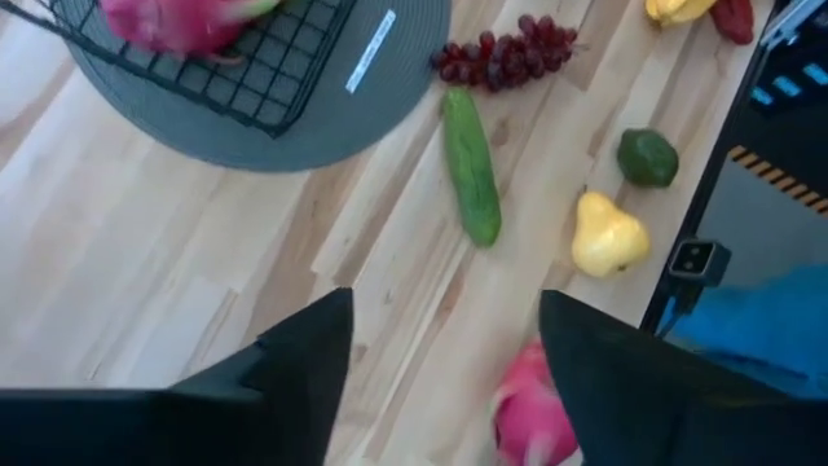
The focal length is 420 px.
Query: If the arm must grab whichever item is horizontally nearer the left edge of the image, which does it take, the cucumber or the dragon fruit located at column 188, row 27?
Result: the dragon fruit
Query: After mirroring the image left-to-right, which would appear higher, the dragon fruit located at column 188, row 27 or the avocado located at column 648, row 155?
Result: the dragon fruit
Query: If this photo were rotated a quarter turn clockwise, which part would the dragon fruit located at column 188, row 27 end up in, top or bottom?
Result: top
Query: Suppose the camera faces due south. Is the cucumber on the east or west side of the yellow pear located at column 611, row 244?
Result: east
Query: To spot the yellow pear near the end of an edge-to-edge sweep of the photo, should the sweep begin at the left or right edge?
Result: left
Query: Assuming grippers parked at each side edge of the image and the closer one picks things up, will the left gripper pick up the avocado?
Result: no
